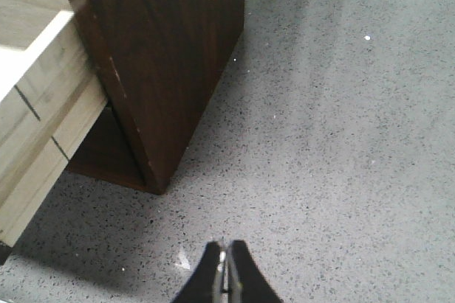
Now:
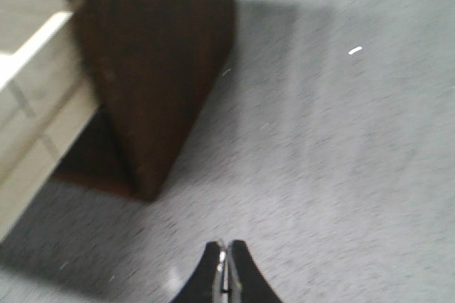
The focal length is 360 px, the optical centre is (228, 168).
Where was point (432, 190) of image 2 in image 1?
[446, 185]
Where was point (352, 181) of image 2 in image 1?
[364, 175]
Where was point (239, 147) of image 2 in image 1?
[249, 139]
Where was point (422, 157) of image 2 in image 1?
[436, 150]
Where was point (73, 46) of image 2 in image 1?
[82, 44]
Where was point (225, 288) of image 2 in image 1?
on the gripper
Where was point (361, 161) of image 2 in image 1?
[373, 154]
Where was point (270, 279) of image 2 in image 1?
[279, 274]
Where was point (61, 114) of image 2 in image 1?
[71, 113]
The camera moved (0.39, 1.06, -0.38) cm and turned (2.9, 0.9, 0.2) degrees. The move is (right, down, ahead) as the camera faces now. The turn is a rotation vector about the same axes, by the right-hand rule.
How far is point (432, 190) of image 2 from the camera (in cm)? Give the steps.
In image 1: (446, 185)
Lens distortion: small
Without the rotation = (446, 185) rotated by (-2.9, -0.9, -0.2) degrees = (439, 202)
Shift in y = 202 − 190 = 12 px
Pixels from centre = 202 − 168 = 34 px
Depth = (focal length × move down − pixels from centre × move ahead) / shift = (360 × 1.06 − 34 × (-0.38)) / 12 = (381.6 − (-12.92)) / 12 = 394.52 / 12 = 32.9 cm
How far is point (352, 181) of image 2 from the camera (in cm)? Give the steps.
In image 1: (364, 175)
Lens distortion: small
Without the rotation = (364, 175) rotated by (-2.9, -0.9, -0.2) degrees = (358, 193)
Shift in y = 193 − 181 = 12 px
Pixels from centre = 193 − 168 = 25 px
Depth = (focal length × move down − pixels from centre × move ahead) / shift = (360 × 1.06 − 25 × (-0.38)) / 12 = (381.6 − (-9.5)) / 12 = 391.1 / 12 = 32.6 cm
